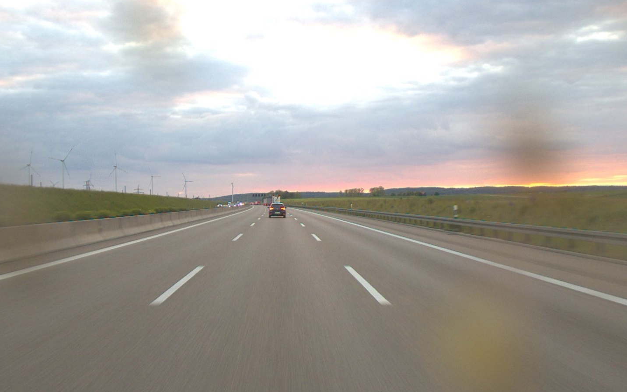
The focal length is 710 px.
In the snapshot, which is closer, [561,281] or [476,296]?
[476,296]

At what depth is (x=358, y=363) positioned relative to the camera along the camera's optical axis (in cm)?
665

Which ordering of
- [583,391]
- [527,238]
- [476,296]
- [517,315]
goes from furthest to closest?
[527,238] > [476,296] > [517,315] > [583,391]

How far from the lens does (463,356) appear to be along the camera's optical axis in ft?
23.1

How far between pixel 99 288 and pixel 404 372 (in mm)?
7322

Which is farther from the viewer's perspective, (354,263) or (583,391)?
(354,263)

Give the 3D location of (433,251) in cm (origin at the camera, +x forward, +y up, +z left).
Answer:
(2178, -163, -369)

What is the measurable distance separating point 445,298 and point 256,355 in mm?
5002

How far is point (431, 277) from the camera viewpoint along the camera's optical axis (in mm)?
14203

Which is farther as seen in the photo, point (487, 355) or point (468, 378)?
point (487, 355)

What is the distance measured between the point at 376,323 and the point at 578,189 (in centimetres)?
2483

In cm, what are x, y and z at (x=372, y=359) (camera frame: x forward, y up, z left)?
(682, -151, -57)

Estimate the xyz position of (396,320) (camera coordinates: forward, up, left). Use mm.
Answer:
(9093, -1522, -1071)

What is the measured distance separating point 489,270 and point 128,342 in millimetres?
10153

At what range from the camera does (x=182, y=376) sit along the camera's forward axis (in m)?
6.16

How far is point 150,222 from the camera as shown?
120 ft

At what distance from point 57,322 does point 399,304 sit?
4785mm

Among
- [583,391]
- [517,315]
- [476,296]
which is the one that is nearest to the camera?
[583,391]

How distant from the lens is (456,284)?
43.2ft

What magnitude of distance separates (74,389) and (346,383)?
2.22 meters

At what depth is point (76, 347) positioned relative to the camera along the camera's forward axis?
286 inches

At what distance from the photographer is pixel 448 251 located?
71.0 ft

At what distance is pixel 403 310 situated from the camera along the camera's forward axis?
9.87m
